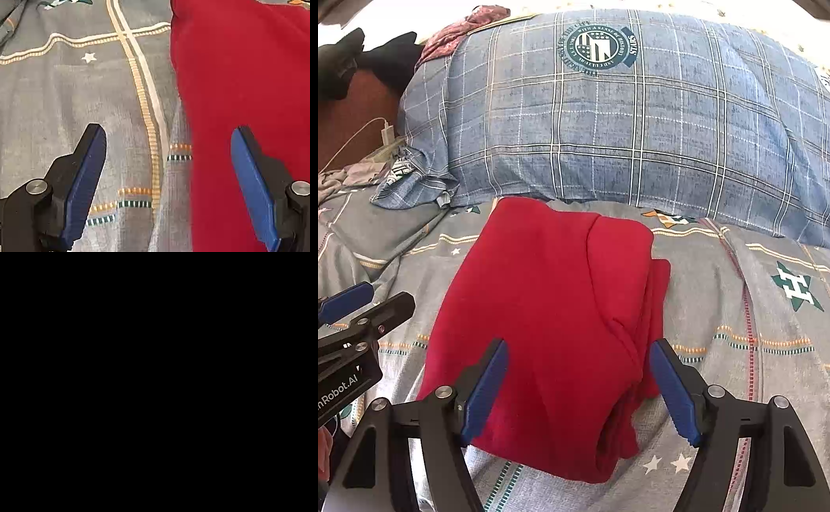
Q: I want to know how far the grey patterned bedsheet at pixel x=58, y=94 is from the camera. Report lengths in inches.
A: 10.5 in
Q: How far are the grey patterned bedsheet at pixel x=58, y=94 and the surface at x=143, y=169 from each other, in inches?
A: 4.4 in
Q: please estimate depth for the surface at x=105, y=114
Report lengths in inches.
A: 10.1 in
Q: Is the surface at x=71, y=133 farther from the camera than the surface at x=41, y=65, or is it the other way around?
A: The surface at x=41, y=65
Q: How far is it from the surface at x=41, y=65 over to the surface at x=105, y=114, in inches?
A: 4.0 in
